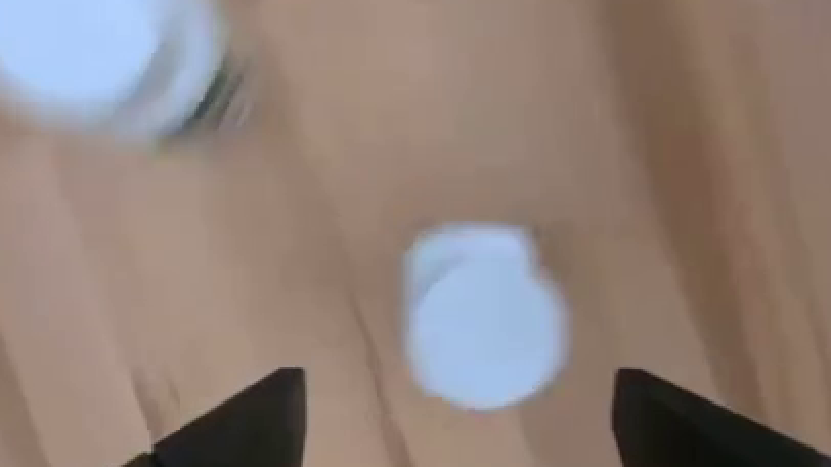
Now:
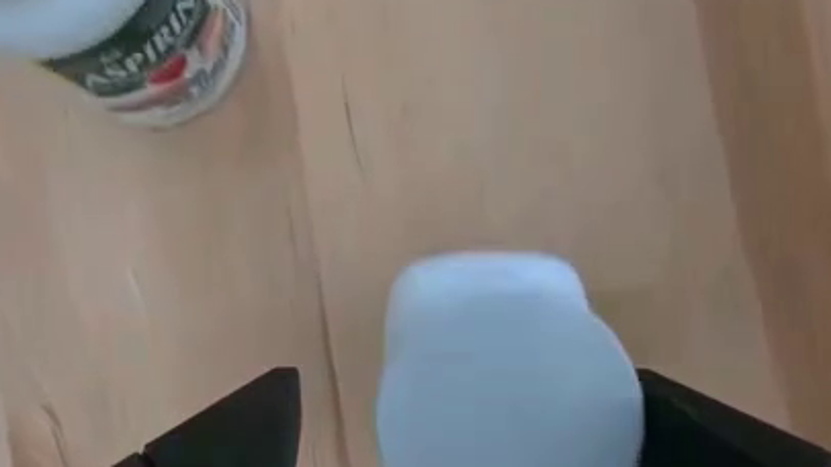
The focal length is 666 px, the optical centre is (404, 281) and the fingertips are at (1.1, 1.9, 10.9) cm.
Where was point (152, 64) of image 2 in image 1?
[207, 117]
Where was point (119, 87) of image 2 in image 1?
[185, 134]
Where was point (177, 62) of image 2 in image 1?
[220, 109]
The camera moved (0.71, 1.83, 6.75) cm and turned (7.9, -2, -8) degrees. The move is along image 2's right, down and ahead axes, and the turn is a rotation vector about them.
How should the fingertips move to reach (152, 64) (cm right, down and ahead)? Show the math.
Same point in image 1: (207, 117)
Lens distortion: small
Without the rotation = (207, 117) rotated by (-7.9, 2, 8) degrees = (254, 189)
Shift in y = 189 - 64 = 125 px
Pixels from centre = 189 - 281 = -92 px
Depth = (focal length * move down - pixels from centre * move ahead) / shift = (666 * 1.83 - (-92) * 6.75) / 125 = (1218.78 - (-621)) / 125 = 1839.78 / 125 = 14.7 cm
Right of the camera = (x - centre x) * depth / focal length = (152 - 404) * 14.7 / 666 = -5.6 cm
Down from the camera = (y - centre y) * depth / focal length = (64 - 281) * 14.7 / 666 = -4.8 cm
Offset = (right, down, depth) - fingertips = (-5.6, -4.8, 14.7) - (1.1, 1.9, 10.9) = (-6.7, -6.7, 3.8) cm
Would closing now pinch that exact spot? no
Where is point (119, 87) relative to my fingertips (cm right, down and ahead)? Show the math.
Same point in image 1: (185, 134)
Lens distortion: small
Without the rotation = (185, 134) rotated by (-7.9, 2, 8) degrees = (231, 202)
Shift in y = 202 - 87 = 115 px
Pixels from centre = 202 - 281 = -79 px
Depth = (focal length * move down - pixels from centre * move ahead) / shift = (666 * 1.83 - (-79) * 6.75) / 115 = (1218.78 - (-533.25)) / 115 = 1752.03 / 115 = 15.2 cm
Right of the camera = (x - centre x) * depth / focal length = (119 - 404) * 15.2 / 666 = -6.5 cm
Down from the camera = (y - centre y) * depth / focal length = (87 - 281) * 15.2 / 666 = -4.4 cm
Offset = (right, down, depth) - fingertips = (-6.5, -4.4, 15.2) - (1.1, 1.9, 10.9) = (-7.6, -6.3, 4.3) cm
Would closing now pinch that exact spot? no
